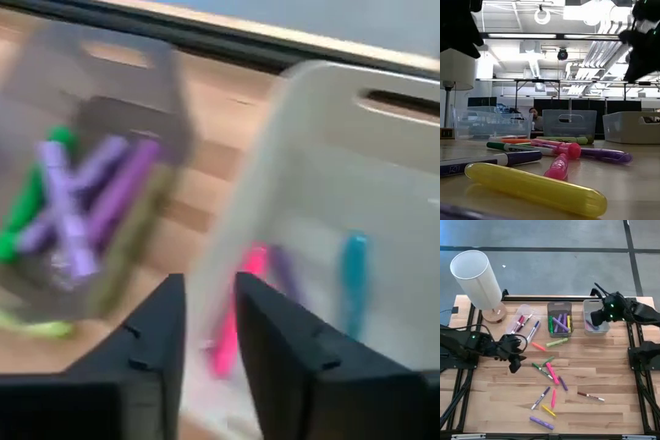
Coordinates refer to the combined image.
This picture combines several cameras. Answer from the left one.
nearer the camera, the surface at <215, 330> or the grey bin at pixel <108, 84>: surface at <215, 330>
distance between the surface at <286, 225> and the grey bin at pixel <108, 84> (centimetres): 19.1
distance from camera to the surface at <286, 225> (centimetres): 27.7
